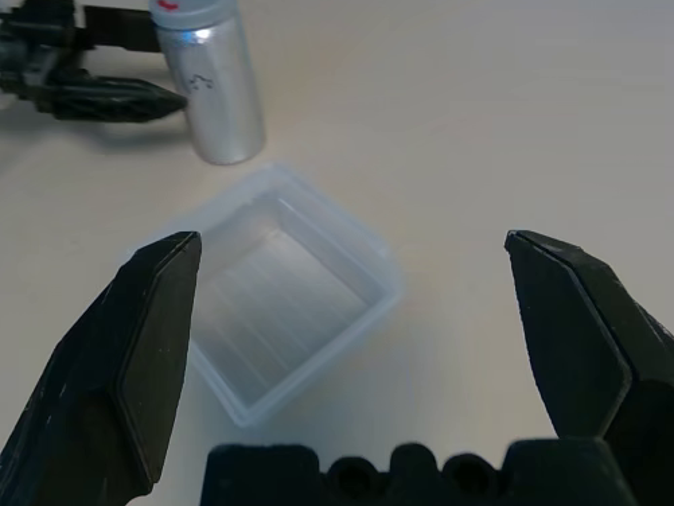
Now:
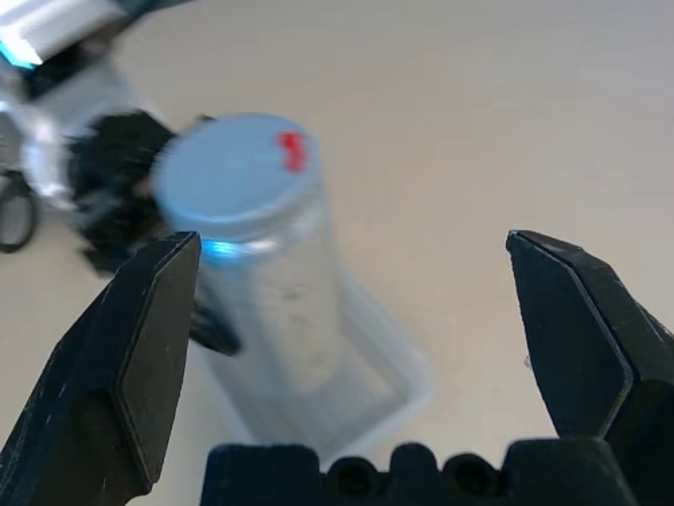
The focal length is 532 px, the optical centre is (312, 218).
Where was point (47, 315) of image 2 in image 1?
out of view
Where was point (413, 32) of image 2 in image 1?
out of view
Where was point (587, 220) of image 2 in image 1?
[556, 110]
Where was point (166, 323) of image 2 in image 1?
on the gripper
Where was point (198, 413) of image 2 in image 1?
hidden
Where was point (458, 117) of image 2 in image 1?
[405, 18]
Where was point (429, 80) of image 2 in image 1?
out of view
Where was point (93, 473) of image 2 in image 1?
on the gripper
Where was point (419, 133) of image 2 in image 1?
[362, 41]
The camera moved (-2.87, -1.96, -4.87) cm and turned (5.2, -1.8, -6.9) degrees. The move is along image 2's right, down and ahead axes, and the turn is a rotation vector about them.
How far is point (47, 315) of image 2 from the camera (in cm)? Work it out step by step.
Same point in image 1: out of view, so can't triangulate
Depth ≈ 34.7 cm
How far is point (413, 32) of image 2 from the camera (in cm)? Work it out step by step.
Same point in image 1: out of view, so can't triangulate
Depth ≈ 63.6 cm
